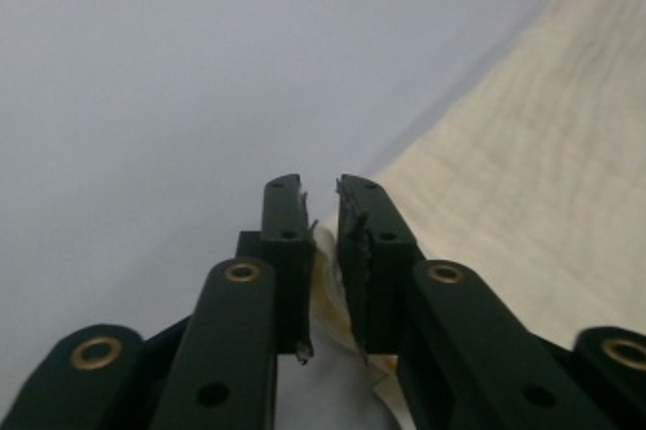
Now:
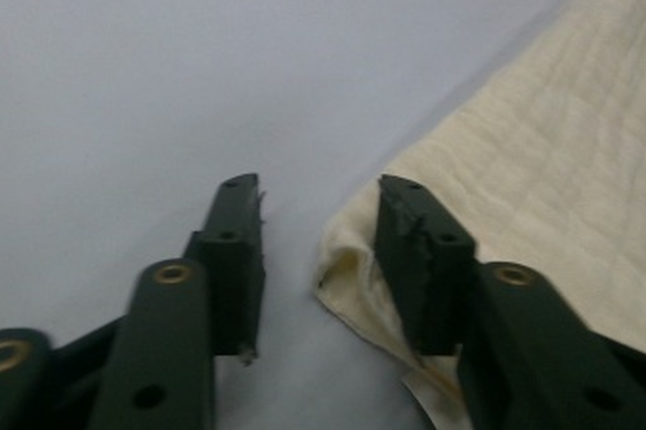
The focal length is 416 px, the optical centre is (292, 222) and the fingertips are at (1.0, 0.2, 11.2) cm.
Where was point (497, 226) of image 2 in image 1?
[456, 241]
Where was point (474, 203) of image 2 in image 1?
[436, 220]
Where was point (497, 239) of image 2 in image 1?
[456, 253]
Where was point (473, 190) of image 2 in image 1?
[434, 209]
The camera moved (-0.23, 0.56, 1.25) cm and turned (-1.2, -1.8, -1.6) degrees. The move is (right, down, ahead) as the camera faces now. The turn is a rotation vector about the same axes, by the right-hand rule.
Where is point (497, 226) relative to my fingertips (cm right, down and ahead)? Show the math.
In image 1: (456, 241)
Lens distortion: small
Corrected for the turn = (456, 241) rotated by (1.2, 1.8, 1.6) degrees = (471, 237)
Parallax in x = 471 - 497 = -26 px
Pixels from centre = 471 - 292 = 179 px
Depth = (focal length * move right - pixels from centre * move ahead) / parallax = (416 * (-0.23) - 179 * 1.25) / (-26) = (-95.68 - 223.75) / (-26) = -319.43 / (-26) = 12.3 cm
Right of the camera = (x - centre x) * depth / focal length = (497 - 292) * 12.3 / 416 = 6.1 cm
Down from the camera = (y - centre y) * depth / focal length = (226 - 222) * 12.3 / 416 = 0.1 cm
From the fingertips = (right, down, depth) - fingertips = (6.1, 0.1, 12.3) - (1.0, 0.2, 11.2) = (5.1, -0.1, 1.1) cm
Is that point where the fingertips would close? no
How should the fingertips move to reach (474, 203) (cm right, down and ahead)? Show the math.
In image 1: (436, 220)
Lens distortion: small
Corrected for the turn = (436, 220) rotated by (1.2, 1.8, 1.6) degrees = (451, 215)
Parallax in x = 451 - 474 = -23 px
Pixels from centre = 451 - 292 = 159 px
Depth = (focal length * move right - pixels from centre * move ahead) / parallax = (416 * (-0.23) - 159 * 1.25) / (-23) = (-95.68 - 198.75) / (-23) = -294.43 / (-23) = 12.8 cm
Right of the camera = (x - centre x) * depth / focal length = (474 - 292) * 12.8 / 416 = 5.6 cm
Down from the camera = (y - centre y) * depth / focal length = (203 - 222) * 12.8 / 416 = -0.6 cm
From the fingertips = (right, down, depth) - fingertips = (5.6, -0.6, 12.8) - (1.0, 0.2, 11.2) = (4.6, -0.8, 1.6) cm
Is that point where the fingertips would close? no
